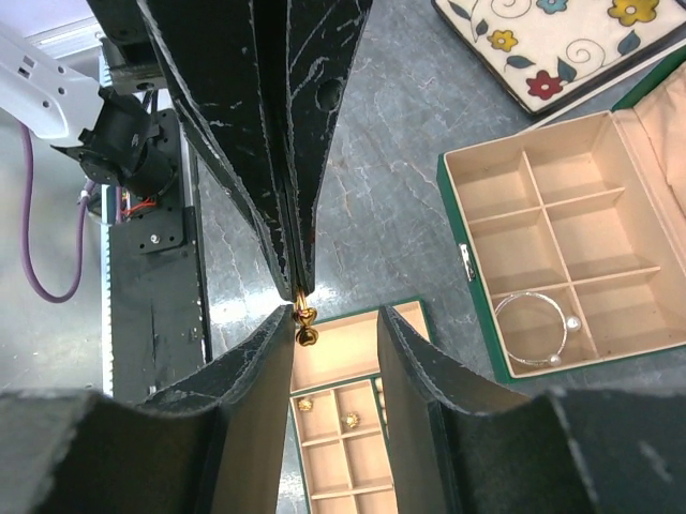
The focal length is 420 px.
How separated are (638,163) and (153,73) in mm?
415

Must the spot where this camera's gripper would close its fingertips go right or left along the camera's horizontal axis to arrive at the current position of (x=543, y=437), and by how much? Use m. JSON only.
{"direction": "right", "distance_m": 0.020}

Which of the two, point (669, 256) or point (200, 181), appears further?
point (200, 181)

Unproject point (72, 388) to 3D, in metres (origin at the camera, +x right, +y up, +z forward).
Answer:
(-0.316, -0.153, 0.488)

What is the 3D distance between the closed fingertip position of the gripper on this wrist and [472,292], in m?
0.312

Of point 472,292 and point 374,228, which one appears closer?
point 472,292

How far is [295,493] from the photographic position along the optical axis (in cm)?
41.8

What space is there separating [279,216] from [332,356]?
33.2 cm

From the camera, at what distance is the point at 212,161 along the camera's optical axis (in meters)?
0.155

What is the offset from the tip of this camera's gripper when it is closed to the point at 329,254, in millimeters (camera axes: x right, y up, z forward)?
(-11, 25, 329)

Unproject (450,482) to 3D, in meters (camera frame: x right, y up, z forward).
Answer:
(0.016, -0.033, 0.060)

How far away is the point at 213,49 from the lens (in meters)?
0.088

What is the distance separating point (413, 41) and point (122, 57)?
481 mm

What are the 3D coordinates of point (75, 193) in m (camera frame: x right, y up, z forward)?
(-0.361, 0.088, 0.564)

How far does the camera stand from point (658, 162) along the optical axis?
0.383m

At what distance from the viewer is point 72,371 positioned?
494 millimetres

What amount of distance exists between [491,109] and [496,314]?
0.808 feet

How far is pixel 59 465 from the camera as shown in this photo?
1.21 inches

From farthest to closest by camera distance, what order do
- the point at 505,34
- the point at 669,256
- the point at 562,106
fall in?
the point at 505,34 → the point at 562,106 → the point at 669,256

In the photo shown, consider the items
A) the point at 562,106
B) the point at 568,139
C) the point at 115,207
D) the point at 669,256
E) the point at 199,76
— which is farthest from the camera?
the point at 115,207

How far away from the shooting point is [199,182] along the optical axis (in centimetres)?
53.4

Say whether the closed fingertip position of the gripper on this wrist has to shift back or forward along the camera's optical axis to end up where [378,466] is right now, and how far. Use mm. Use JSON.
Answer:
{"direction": "forward", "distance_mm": 255}

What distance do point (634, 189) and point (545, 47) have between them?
0.684 ft

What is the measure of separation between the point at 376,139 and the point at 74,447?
1.652 ft

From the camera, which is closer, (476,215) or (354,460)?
(354,460)

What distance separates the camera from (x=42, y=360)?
504 mm

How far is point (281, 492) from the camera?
1.379ft
